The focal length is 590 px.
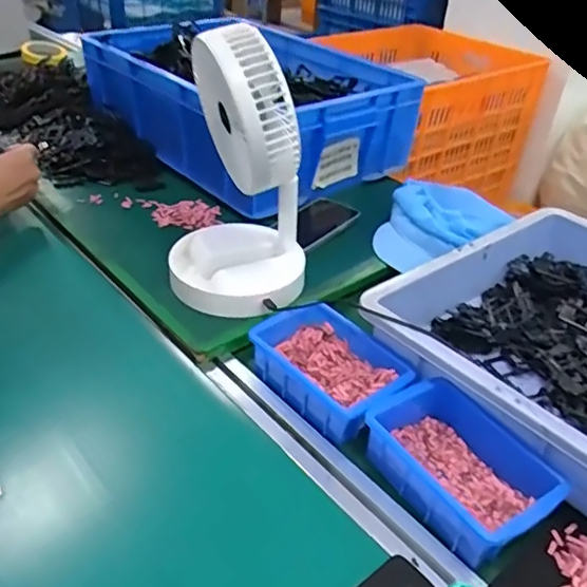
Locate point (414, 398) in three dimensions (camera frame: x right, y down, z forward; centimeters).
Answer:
(10.8, 9.4, 52.6)

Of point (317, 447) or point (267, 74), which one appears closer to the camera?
point (267, 74)

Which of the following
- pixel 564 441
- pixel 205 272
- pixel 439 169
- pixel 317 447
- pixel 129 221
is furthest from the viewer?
pixel 439 169

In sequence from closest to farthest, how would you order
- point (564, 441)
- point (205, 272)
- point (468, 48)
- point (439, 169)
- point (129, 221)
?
point (564, 441), point (205, 272), point (129, 221), point (439, 169), point (468, 48)

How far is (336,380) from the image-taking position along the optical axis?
1.869 feet

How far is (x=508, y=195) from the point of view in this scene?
5.121 ft

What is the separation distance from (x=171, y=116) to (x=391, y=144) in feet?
1.07

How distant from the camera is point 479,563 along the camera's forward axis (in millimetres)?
444

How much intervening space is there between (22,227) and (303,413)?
0.49 metres

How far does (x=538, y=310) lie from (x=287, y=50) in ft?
2.00

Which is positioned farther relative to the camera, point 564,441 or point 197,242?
point 197,242

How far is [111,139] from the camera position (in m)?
0.91

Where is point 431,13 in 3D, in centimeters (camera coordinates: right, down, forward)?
(35.0, -71.2, 149.8)

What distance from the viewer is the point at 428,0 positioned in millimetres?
1474

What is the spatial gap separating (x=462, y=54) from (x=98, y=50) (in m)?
0.96

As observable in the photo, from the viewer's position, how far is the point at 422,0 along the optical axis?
147.8 centimetres

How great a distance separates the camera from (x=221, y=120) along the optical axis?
580 mm

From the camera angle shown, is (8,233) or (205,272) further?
(8,233)

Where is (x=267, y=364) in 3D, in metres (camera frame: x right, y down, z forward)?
(-0.025, 0.070, 0.579)

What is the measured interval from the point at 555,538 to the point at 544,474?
4.8cm

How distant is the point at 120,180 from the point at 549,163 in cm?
110.6

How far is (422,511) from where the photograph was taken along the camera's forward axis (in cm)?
47.4

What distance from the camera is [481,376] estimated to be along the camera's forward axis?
1.648 ft
